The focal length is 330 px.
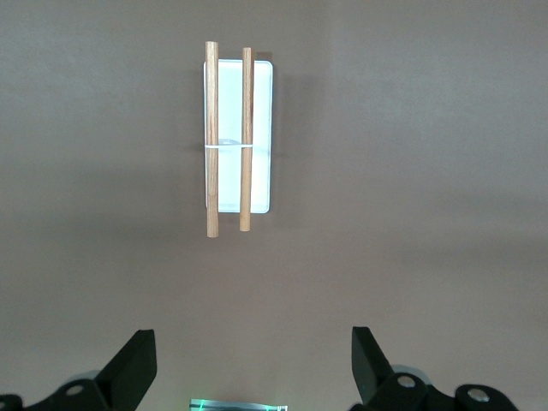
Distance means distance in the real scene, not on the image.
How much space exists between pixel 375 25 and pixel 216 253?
0.44m

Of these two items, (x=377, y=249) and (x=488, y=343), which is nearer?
(x=377, y=249)

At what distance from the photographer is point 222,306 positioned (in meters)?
0.61

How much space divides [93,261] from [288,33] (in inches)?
19.71

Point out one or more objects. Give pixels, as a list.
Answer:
- rack (236, 137)

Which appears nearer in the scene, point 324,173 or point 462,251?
point 324,173

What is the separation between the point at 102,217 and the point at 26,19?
311mm

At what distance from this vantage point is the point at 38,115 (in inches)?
20.49

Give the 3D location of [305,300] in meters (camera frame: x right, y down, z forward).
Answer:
(0.052, 0.167, 0.606)

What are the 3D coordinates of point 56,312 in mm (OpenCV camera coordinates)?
(-405, 191, 605)

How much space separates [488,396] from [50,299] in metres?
0.70

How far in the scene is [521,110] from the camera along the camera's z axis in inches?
20.75

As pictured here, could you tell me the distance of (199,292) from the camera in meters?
0.60

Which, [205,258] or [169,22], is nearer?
[169,22]

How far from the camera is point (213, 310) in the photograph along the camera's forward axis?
0.61m

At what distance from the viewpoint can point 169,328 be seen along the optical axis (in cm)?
61.6

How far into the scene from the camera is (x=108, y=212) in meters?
0.56

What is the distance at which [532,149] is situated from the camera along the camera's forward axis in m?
0.54
